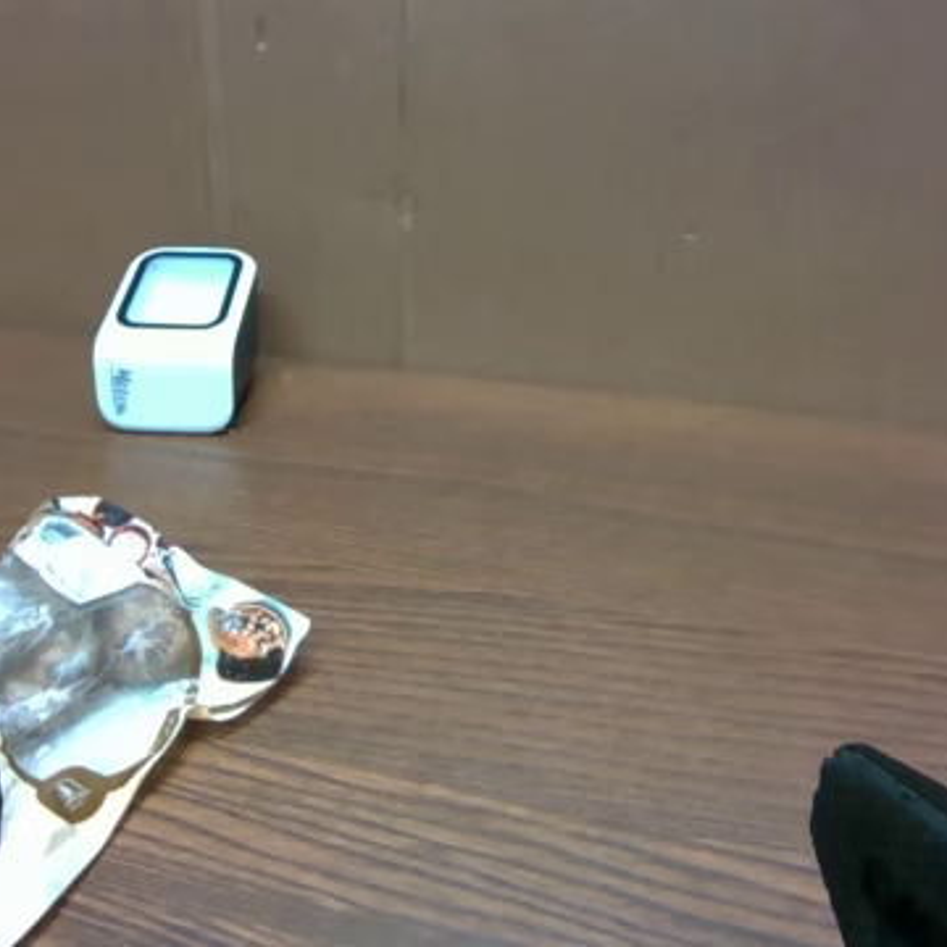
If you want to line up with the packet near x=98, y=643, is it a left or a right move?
left
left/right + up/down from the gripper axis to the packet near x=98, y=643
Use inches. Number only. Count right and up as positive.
[-4.8, -4.9]
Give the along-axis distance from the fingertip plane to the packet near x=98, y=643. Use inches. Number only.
7.8
